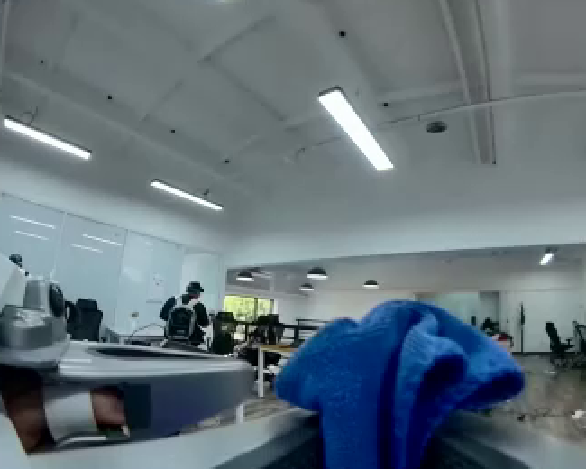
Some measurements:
<question>If I'm looking through this camera, how far away is pixel (356, 206)?</question>
<answer>444cm</answer>
<question>Please tell me the depth of pixel (294, 183) as seen from the camera.</question>
<answer>548cm</answer>
<question>Say whether pixel (512, 92) sits closer to the lens than pixel (201, 148) does. True or false?</question>
<answer>True</answer>
<question>Tell me the distance from the viewpoint to pixel (318, 195).</question>
<answer>501cm</answer>
<question>More than 100cm between the camera and pixel (422, 89)? True or false?</question>
<answer>True</answer>
